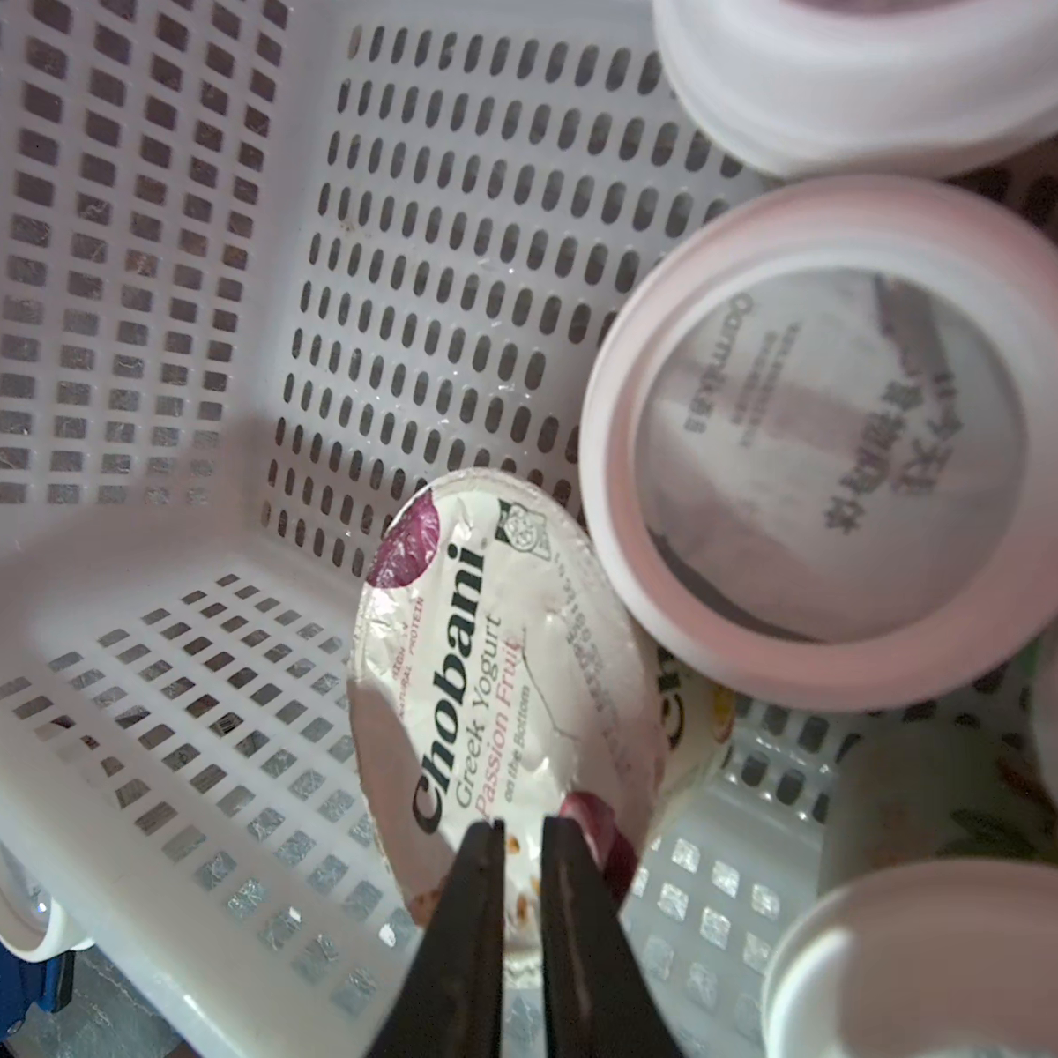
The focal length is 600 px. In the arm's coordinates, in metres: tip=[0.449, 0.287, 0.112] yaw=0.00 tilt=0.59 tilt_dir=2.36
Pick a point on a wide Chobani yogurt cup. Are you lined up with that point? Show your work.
Wide Chobani yogurt cup: pixel (516, 692)
Going straight down, the gripper lands at: (554, 809)
Error right in the picture ≈ -0.011 m
Error up in the picture ≈ 0.017 m
Picture right, in the arm's axes = (cos(yaw), sin(yaw)) = (cos(0.00), sin(0.00)) = (1.000, 0.000)
Picture up, in the arm's axes = (-sin(yaw), cos(yaw)) = (0.000, 1.000)
Move = error right × picture right + error up × picture up = -0.011 × (1.000, 0.000) + 0.017 × (0.000, 1.000) = (-0.011, 0.017) m
Goal = tip + move = (0.449, 0.287) + (-0.011, 0.017) = (0.438, 0.304) m
Length of the move = √((-0.011)² + 0.017²) = 0.02025 m
Lined up (within 0.02 m)? 0.02025 ≥ 0.02, so no
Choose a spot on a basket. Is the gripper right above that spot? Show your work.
Basket: pixel (245, 258)
Going straight down, the gripper lands at: (554, 809)
Error right in the picture ≈ -0.142 m
Error up in the picture ≈ 0.129 m
Picture right, in the arm's axes = (cos(yaw), sin(yaw)) = (cos(0.00), sin(0.00)) = (1.000, 0.000)
Picture up, in the arm's axes = (-sin(yaw), cos(yaw)) = (0.000, 1.000)
Move = error right × picture right + error up × picture up = -0.142 × (1.000, 0.000) + 0.129 × (0.000, 1.000) = (-0.142, 0.129) m
Goal = tip + move = (0.449, 0.287) + (-0.142, 0.129) = (0.307, 0.416) m
Length of the move = √((-0.142)² + 0.129²) = 0.192 m
Lined up (within 0.02 m)? 0.192 ≥ 0.02, so no
